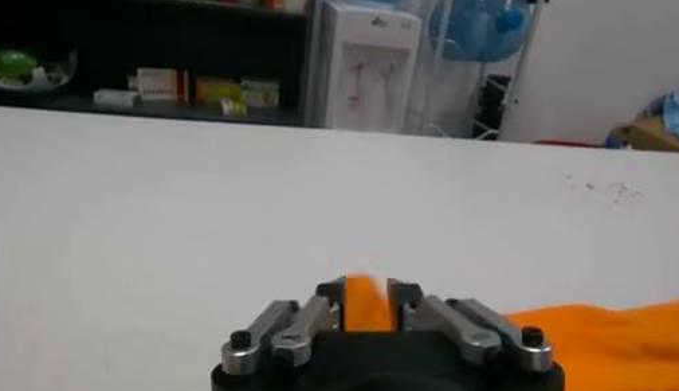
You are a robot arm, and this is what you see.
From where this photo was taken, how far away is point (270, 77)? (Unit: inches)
About 70.2 inches
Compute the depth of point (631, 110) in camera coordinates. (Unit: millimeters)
About 2175 millimeters
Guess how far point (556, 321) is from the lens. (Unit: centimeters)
About 32.5 centimeters
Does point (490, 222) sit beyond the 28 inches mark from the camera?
No
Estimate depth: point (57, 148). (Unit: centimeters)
About 50.5 centimeters
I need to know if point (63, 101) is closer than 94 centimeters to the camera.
No
